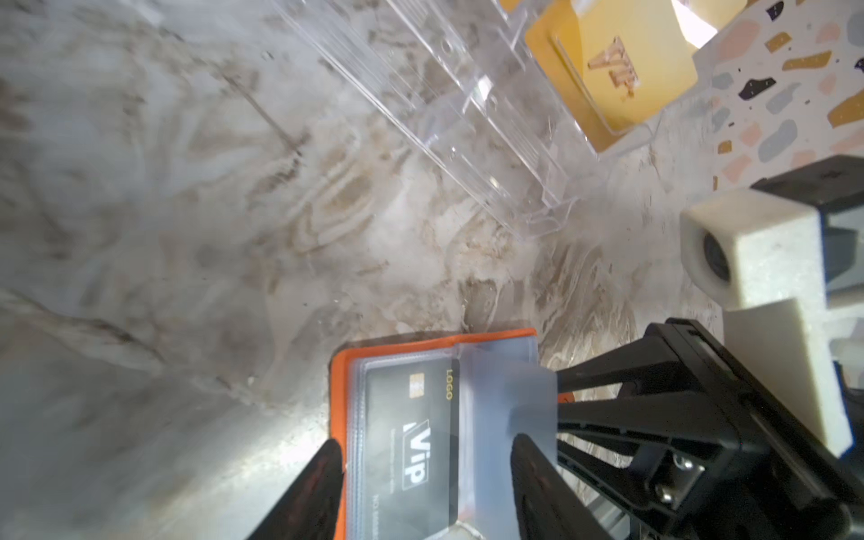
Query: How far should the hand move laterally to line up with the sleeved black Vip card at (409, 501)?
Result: Left: 7mm
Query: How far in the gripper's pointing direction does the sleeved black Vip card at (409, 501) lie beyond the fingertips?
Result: About 29mm
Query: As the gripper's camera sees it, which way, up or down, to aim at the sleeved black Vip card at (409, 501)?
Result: Down
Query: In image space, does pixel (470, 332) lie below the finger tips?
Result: No
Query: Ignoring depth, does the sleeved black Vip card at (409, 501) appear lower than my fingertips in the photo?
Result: Yes
